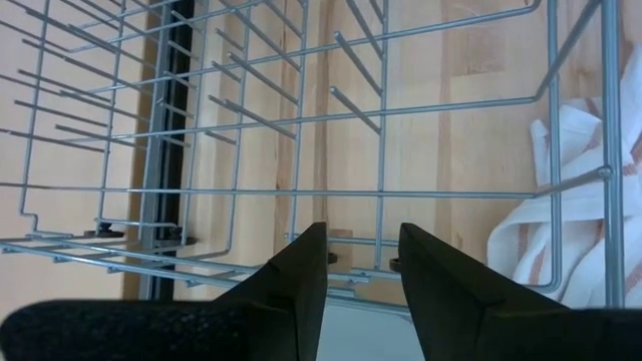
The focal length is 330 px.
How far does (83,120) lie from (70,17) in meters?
0.202

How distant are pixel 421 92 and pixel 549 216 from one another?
14.6 centimetres

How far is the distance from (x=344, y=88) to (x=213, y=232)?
220 mm

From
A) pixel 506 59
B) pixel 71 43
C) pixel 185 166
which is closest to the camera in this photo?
pixel 506 59

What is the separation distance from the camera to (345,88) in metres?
0.330

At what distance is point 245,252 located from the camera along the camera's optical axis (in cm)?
35.8

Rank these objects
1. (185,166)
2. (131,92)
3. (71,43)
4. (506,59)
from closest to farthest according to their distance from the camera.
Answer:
(506,59) → (185,166) → (131,92) → (71,43)

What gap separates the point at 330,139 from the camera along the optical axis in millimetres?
331

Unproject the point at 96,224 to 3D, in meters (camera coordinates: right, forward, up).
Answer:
(-0.303, 0.430, -0.054)

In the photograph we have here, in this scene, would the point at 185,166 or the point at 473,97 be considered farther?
the point at 185,166

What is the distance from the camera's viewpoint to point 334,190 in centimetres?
32.4

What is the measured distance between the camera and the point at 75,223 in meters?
0.488

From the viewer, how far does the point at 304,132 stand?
0.344 m

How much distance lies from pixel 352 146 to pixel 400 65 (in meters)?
0.090

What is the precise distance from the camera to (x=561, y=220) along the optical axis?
21.8 centimetres

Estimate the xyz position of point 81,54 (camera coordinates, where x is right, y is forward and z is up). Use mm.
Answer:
(-393, 521, 210)

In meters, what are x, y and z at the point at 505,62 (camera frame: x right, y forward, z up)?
(0.154, 0.273, 0.102)

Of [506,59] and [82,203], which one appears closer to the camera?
[506,59]

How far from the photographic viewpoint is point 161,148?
15.98 inches

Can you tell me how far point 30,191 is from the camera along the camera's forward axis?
544 mm

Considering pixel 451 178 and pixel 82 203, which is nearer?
pixel 451 178

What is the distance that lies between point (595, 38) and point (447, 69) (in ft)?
0.352

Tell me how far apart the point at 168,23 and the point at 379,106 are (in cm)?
31.1
